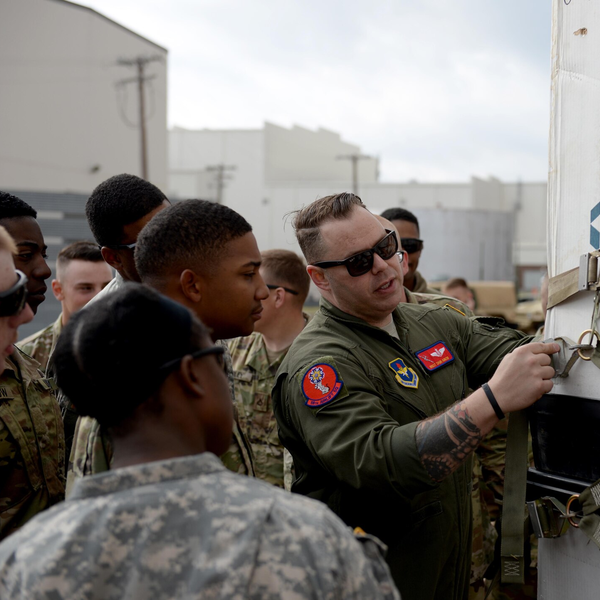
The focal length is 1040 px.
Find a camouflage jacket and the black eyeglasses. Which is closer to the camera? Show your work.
Camouflage jacket: at (101, 449), depth ≈ 164.1 cm
Black eyeglasses: at (365, 256), depth ≈ 209.8 cm
Compare the depths: 164.1 < 209.8
Closer to the camera: camouflage jacket
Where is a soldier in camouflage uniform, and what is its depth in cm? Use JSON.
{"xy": [201, 283], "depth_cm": 187.9}
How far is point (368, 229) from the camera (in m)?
2.12
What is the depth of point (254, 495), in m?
1.40
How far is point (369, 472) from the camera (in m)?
1.82
